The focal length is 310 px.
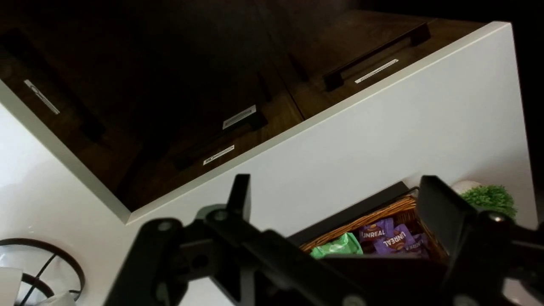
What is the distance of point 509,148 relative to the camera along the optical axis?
2.026ft

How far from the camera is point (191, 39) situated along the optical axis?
1231 millimetres

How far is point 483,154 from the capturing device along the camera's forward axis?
2.025 feet

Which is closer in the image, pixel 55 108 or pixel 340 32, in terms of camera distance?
pixel 55 108

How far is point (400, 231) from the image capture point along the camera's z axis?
65.3cm

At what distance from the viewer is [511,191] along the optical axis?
67.3 cm

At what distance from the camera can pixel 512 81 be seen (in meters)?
0.551

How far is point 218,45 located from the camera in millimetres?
1252

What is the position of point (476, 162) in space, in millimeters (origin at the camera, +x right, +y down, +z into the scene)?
(404, 17, 625)

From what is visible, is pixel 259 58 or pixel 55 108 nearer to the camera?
pixel 55 108

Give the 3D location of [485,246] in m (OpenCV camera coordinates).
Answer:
(0.063, 0.028, 0.093)

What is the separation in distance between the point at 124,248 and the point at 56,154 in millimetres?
216

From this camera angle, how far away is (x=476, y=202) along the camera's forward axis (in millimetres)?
579

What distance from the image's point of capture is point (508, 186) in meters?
0.664

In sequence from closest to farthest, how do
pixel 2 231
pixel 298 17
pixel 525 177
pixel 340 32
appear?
pixel 2 231 → pixel 525 177 → pixel 340 32 → pixel 298 17

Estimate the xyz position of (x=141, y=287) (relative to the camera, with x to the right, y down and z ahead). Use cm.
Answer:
(-3.5, 3.5, 8.2)

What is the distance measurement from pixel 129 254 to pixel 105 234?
0.572 meters

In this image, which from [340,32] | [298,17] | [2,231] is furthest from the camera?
[298,17]

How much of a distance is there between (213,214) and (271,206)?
0.505 meters

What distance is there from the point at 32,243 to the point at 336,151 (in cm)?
57.5

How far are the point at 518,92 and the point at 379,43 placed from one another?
285 mm

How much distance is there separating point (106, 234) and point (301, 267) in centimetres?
60.6

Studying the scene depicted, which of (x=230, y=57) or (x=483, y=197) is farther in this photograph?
(x=230, y=57)
